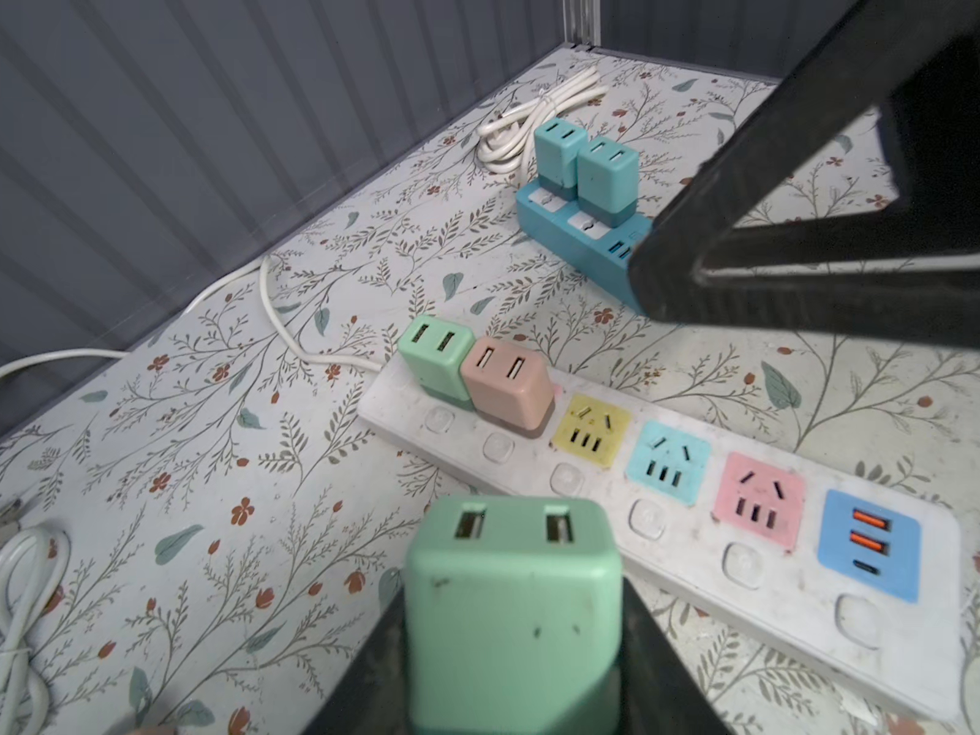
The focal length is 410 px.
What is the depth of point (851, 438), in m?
0.23
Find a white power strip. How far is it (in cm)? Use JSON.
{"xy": [881, 641], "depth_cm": 15.8}
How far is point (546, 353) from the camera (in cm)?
29.8
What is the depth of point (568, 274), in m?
0.34
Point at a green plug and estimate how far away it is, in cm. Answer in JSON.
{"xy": [436, 343], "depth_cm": 21.9}
